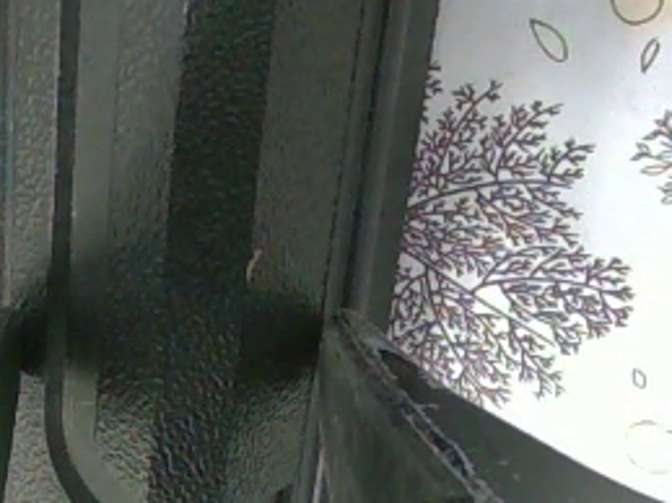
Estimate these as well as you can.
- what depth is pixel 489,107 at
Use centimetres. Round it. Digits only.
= 17
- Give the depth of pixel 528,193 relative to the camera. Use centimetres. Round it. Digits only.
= 17
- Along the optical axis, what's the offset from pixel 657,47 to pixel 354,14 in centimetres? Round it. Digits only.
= -3
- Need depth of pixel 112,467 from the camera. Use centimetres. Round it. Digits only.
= 14
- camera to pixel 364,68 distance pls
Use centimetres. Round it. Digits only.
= 13
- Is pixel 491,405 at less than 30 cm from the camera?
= yes
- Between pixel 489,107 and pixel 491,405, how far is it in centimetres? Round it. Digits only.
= 5
